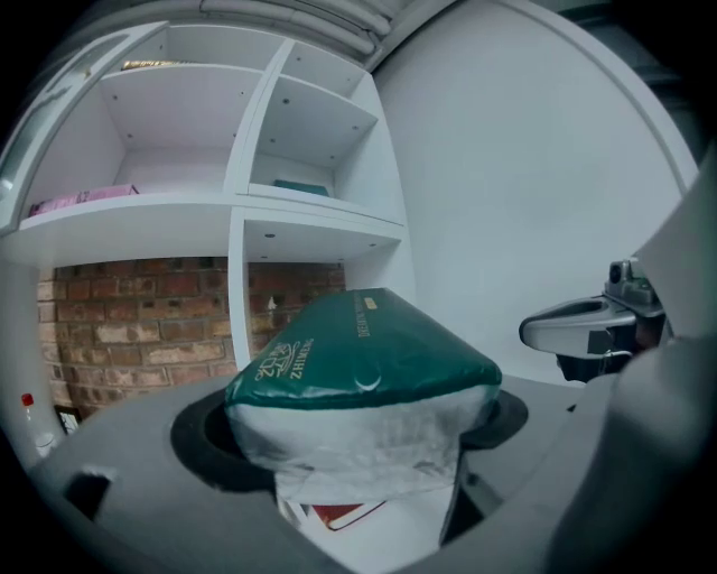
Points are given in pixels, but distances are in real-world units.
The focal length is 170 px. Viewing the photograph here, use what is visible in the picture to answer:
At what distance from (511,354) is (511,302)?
17.2 cm

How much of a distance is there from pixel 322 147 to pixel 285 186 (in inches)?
6.37

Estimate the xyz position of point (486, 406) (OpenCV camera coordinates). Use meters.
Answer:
(0.051, 0.048, 0.049)

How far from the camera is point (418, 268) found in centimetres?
69.2

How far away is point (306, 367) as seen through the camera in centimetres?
6.9

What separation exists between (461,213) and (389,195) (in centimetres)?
36.8

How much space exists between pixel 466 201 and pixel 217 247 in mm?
733

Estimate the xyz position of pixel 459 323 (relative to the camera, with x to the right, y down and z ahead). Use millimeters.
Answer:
(371, 139, 562)

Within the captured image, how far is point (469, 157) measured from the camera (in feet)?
1.50

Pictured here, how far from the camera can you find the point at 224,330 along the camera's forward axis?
368 millimetres

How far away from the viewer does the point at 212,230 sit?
201 millimetres

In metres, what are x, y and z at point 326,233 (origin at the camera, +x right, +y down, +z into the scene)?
(-0.049, -0.079, 0.247)

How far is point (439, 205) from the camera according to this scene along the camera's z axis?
0.59m

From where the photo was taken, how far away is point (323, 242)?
28.7 cm

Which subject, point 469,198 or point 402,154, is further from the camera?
point 402,154

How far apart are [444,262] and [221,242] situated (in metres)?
0.67

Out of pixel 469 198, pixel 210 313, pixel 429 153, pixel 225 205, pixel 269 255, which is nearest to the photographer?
pixel 225 205

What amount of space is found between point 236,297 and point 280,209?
0.12 metres

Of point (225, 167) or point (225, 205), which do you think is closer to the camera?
point (225, 205)

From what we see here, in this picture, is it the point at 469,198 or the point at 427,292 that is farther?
the point at 427,292

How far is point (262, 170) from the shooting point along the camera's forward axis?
386 mm

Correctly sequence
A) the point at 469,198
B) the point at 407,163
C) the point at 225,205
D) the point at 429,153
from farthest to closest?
the point at 407,163 > the point at 429,153 > the point at 469,198 > the point at 225,205

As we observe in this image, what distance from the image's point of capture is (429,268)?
25.66 inches
